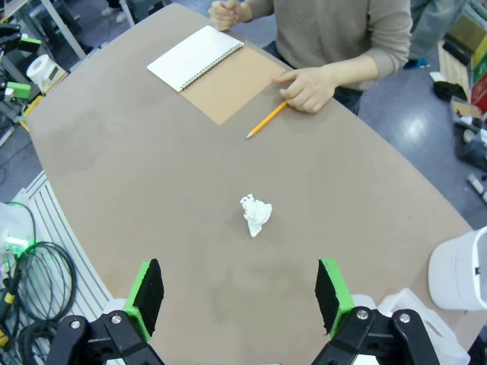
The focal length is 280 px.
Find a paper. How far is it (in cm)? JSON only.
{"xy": [257, 211], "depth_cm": 44.9}
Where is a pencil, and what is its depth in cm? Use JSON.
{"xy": [281, 106], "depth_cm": 54.2}
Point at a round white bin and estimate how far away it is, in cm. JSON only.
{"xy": [457, 277], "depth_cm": 31.7}
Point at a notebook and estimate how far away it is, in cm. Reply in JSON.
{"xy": [217, 71], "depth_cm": 59.9}
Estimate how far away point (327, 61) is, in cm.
68.8
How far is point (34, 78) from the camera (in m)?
1.375
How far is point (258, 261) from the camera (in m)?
0.452
